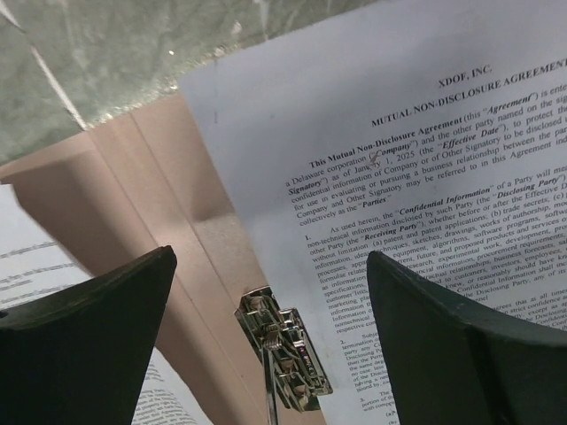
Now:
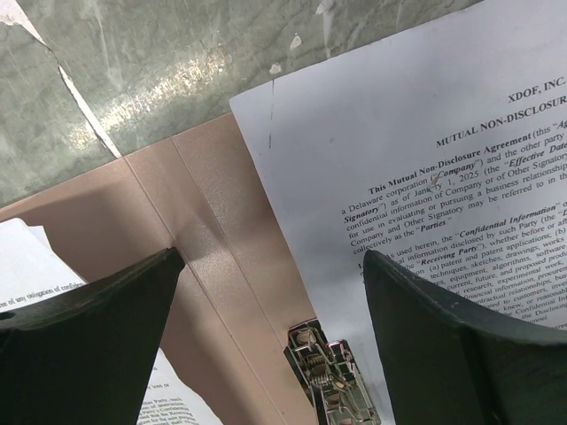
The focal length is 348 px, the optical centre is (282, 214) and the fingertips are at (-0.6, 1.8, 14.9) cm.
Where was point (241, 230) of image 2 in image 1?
[198, 206]
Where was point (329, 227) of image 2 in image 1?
[276, 199]
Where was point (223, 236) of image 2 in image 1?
[181, 209]
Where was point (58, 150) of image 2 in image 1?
[33, 122]
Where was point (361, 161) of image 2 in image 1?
[302, 137]
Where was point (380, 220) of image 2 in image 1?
[323, 194]
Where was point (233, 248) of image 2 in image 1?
[192, 221]
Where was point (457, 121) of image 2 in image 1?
[390, 103]
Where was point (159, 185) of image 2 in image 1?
[120, 156]
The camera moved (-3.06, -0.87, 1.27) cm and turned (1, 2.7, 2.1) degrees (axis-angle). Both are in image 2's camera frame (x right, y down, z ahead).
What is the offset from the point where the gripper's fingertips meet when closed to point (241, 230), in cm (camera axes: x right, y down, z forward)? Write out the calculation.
Match in image 1: (198, 206)
Lens distortion: small
Without the rotation = (198, 206) rotated by (-1, -2.7, -2.1) degrees = (180, 215)
Parallax in x = 180 - 241 = -61 px
Pixels from centre = 180 - 282 = -102 px
Depth = (focal length * move right - pixels from centre * move ahead) / parallax = (348 * (-3.06) - (-102) * 1.27) / (-61) = (-1064.88 - (-129.54)) / (-61) = -935.34 / (-61) = 15.3 cm
Right of the camera = (x - centre x) * depth / focal length = (241 - 282) * 15.3 / 348 = -1.8 cm
Down from the camera = (y - centre y) * depth / focal length = (230 - 214) * 15.3 / 348 = 0.7 cm
Offset = (right, down, depth) - fingertips = (-1.8, 0.7, 15.3) - (-0.6, 1.8, 14.9) = (-1.2, -1.1, 0.4) cm
Would closing now pinch that exact spot? maybe
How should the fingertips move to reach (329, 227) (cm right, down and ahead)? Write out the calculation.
Match in image 1: (276, 199)
Lens distortion: small
Without the rotation = (276, 199) rotated by (-1, -2.7, -2.1) degrees = (259, 206)
Parallax in x = 259 - 329 = -70 px
Pixels from centre = 259 - 282 = -23 px
Depth = (focal length * move right - pixels from centre * move ahead) / parallax = (348 * (-3.06) - (-23) * 1.27) / (-70) = (-1064.88 - (-29.21)) / (-70) = -1035.67 / (-70) = 14.8 cm
Right of the camera = (x - centre x) * depth / focal length = (329 - 282) * 14.8 / 348 = 2.0 cm
Down from the camera = (y - centre y) * depth / focal length = (227 - 214) * 14.8 / 348 = 0.6 cm
Offset = (right, down, depth) - fingertips = (2.0, 0.6, 14.8) - (-0.6, 1.8, 14.9) = (2.6, -1.2, -0.1) cm
Would closing now pinch that exact spot? maybe
